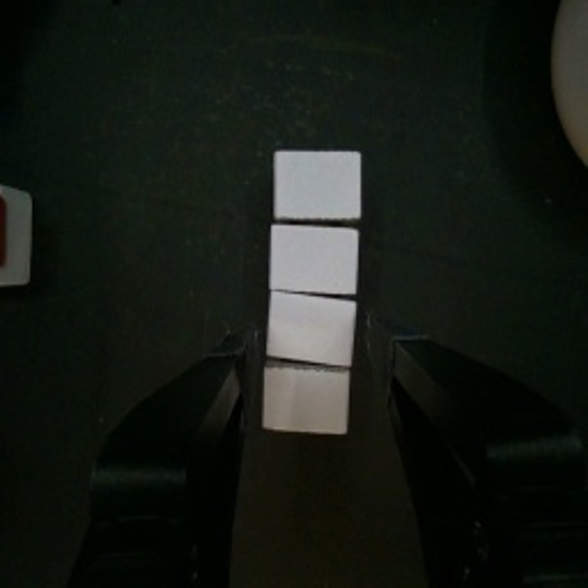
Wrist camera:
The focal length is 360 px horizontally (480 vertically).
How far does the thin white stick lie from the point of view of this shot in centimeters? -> 15.4
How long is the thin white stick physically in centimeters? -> 3.7
